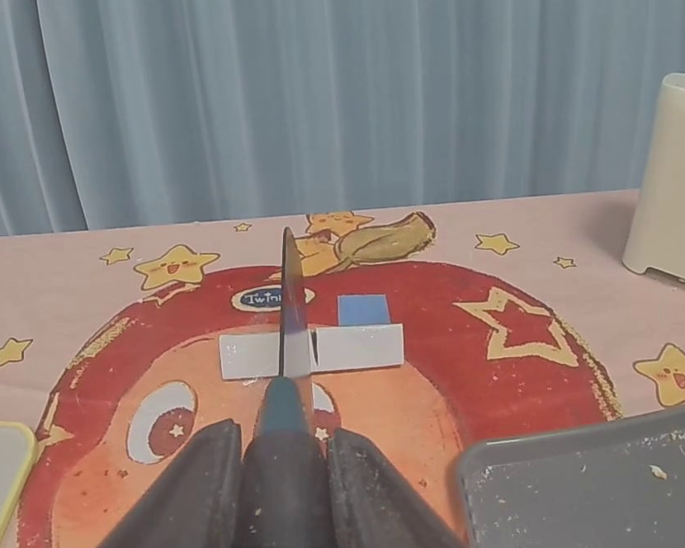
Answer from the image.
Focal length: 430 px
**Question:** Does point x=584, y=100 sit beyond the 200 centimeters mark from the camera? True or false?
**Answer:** False

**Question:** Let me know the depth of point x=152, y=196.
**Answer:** Estimated at 95.6 centimeters.

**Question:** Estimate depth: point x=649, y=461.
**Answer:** Maybe 19.4 centimeters.

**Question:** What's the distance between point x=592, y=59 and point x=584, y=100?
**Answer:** My estimate is 9.8 centimeters.

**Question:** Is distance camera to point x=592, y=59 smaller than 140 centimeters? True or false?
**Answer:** True

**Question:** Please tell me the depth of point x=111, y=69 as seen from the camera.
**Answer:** It's roughly 80.3 centimeters from the lens.

